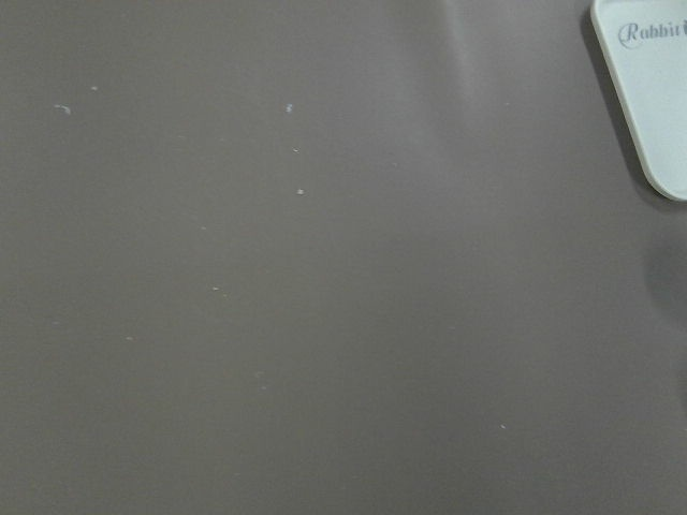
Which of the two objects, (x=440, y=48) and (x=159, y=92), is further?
(x=440, y=48)

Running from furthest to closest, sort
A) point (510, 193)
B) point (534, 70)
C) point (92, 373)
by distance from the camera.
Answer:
point (534, 70)
point (510, 193)
point (92, 373)

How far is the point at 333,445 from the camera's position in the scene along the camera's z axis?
29.7 cm

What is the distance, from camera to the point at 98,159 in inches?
12.10

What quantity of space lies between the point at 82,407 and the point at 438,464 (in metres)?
0.210

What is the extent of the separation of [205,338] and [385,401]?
11.6cm

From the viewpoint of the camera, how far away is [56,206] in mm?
296

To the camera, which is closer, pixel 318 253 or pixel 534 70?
pixel 318 253

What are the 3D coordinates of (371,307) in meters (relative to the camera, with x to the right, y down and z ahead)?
(0.018, 0.030, 0.320)

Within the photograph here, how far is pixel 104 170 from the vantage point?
0.307 meters

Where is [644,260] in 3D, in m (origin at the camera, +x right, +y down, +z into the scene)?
(0.221, 0.000, 0.366)

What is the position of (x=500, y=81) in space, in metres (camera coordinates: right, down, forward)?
(0.118, -0.136, 0.377)

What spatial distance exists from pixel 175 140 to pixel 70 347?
14.0 cm

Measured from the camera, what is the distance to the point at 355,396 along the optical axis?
0.306 meters

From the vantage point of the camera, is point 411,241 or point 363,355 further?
point 411,241

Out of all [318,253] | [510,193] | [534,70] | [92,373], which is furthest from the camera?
[534,70]

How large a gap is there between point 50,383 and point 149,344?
5.5cm

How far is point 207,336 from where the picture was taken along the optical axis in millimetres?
297

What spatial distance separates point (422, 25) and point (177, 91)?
0.186 metres

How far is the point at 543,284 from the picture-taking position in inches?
13.65

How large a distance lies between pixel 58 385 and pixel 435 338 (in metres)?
0.223

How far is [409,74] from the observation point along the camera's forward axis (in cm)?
36.3

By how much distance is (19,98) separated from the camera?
30.6 cm
